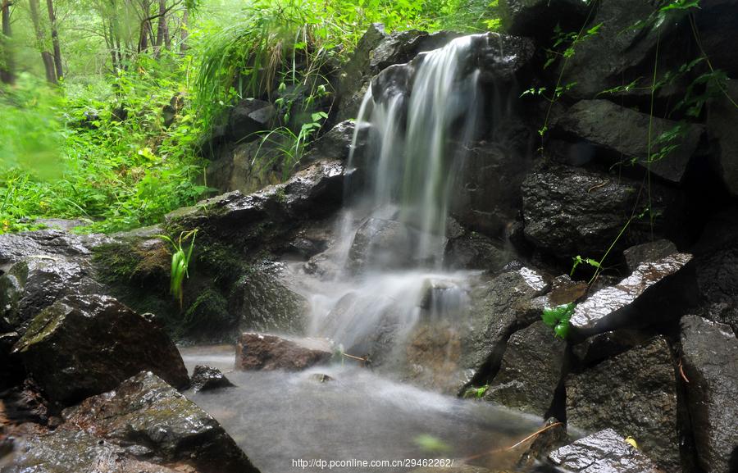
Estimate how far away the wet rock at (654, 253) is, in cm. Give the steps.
Edges: (625, 264), (675, 244)
Physical size ≈ 36.2 cm
Size in the image = √((675 - 625)² + (264 - 244)²) = 54 px
Focal length ≈ 500 px
Depth = focal length × physical size / size in the image = 500 × 36.2 / 54 = 335.2 cm
